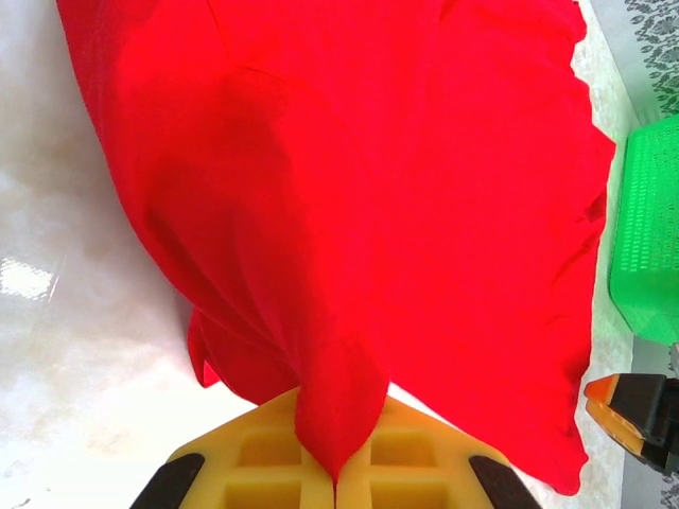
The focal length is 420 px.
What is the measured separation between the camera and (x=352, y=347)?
0.259 ft

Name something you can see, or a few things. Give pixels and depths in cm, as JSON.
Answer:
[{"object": "green basket", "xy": [647, 227], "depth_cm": 57.6}]

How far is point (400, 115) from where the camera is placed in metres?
0.27

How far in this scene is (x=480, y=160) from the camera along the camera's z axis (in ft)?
1.08

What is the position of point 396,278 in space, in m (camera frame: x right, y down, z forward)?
(0.042, 0.013, 0.275)

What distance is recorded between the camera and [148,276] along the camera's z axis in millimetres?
169

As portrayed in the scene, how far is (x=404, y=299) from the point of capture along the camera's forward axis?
28.0 cm

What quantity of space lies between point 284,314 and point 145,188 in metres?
0.08

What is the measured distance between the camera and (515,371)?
0.37m

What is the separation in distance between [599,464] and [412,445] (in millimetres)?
655

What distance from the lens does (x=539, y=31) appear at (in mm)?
368

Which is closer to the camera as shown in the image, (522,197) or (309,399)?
(309,399)

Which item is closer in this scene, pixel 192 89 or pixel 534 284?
pixel 192 89

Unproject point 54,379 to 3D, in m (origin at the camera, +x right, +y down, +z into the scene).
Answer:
(-0.099, 0.043, 0.147)

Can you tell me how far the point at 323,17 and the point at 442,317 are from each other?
21.0 cm

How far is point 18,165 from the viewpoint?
14.1 centimetres

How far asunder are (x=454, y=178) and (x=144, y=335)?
236 millimetres

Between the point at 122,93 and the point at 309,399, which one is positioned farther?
the point at 122,93
